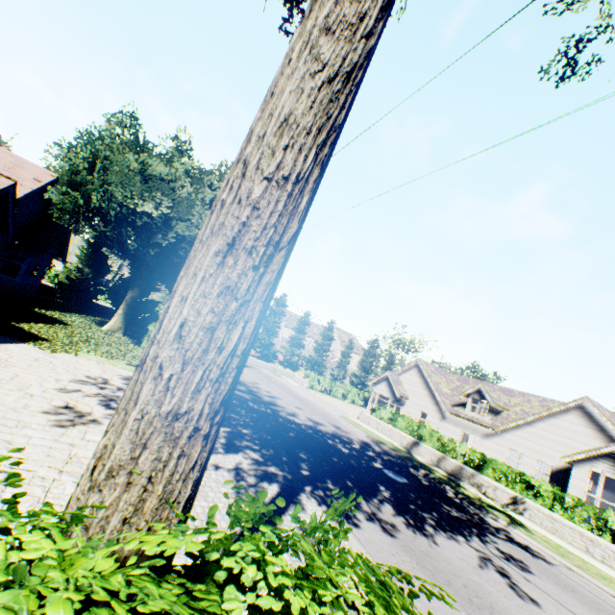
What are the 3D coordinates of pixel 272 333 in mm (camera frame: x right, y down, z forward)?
(-5999, 4520, 52594)

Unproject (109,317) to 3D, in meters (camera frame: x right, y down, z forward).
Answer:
(-17.89, 0.91, 27.72)

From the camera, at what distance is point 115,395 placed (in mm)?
9094

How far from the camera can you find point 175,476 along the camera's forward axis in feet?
4.74

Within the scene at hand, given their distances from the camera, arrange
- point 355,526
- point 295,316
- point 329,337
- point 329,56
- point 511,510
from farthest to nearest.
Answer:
point 295,316 → point 329,337 → point 511,510 → point 355,526 → point 329,56

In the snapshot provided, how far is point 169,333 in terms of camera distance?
58.0 inches

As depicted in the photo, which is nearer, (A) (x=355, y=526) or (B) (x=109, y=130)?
(A) (x=355, y=526)

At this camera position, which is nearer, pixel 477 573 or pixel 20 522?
pixel 20 522

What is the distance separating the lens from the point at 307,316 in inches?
2173

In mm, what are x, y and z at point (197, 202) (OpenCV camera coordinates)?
(-7190, -6876, 20094)

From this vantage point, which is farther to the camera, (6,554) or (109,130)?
(109,130)

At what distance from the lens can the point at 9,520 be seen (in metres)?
1.27

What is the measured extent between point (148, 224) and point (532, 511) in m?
23.2

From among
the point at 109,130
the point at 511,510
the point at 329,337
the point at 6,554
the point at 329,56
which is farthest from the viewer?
the point at 329,337

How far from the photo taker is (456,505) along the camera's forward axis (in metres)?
11.8

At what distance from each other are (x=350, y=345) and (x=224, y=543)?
196 feet

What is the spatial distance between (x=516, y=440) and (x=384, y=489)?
20119 mm

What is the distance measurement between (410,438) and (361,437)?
4.38 meters

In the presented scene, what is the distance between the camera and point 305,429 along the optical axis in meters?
14.4

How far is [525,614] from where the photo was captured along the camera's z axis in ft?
19.7

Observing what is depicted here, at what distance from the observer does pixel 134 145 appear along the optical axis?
18094mm

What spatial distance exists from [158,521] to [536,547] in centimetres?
1458

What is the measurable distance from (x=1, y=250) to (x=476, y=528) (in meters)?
26.4
